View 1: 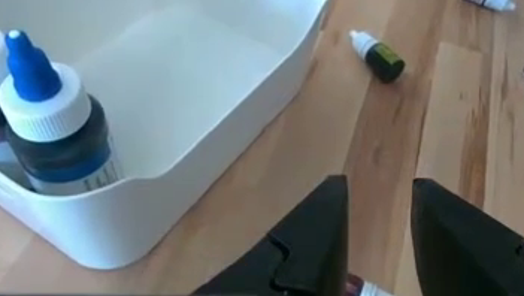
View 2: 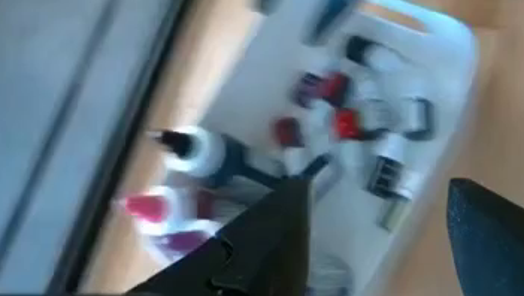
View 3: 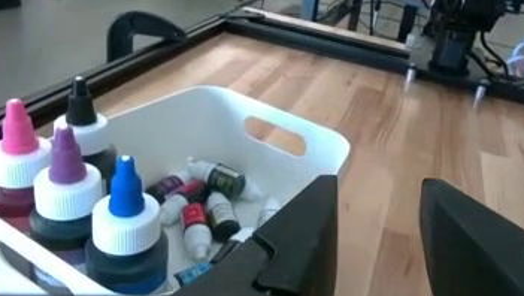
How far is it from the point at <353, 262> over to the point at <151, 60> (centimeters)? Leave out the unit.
39.2

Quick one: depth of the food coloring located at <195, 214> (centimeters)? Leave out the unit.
35.3

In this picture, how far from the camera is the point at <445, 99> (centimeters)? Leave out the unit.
65.0

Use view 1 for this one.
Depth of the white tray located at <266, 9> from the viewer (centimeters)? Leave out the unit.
32.4

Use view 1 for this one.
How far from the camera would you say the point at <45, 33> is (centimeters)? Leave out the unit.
30.0

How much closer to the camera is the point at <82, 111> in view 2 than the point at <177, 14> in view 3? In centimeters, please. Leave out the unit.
209.8

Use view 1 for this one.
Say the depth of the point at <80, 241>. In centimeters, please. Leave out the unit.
22.1

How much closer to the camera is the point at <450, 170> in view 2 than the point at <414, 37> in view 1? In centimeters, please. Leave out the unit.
6.9

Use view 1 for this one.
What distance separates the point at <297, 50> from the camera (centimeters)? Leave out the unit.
27.3

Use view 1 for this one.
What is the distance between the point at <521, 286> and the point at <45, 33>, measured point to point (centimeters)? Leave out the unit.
30.0

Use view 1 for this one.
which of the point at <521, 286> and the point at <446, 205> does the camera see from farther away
point at <446, 205>

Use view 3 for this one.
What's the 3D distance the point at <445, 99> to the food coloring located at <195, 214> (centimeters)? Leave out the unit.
44.0

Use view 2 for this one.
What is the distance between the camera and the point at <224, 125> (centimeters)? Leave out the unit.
32.4

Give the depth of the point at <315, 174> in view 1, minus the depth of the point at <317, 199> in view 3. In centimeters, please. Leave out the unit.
19.8

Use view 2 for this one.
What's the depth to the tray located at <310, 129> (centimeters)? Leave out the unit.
35.6

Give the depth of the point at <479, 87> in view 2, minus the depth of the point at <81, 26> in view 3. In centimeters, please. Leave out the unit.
-317.7

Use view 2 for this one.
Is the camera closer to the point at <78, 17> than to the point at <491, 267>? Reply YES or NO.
NO

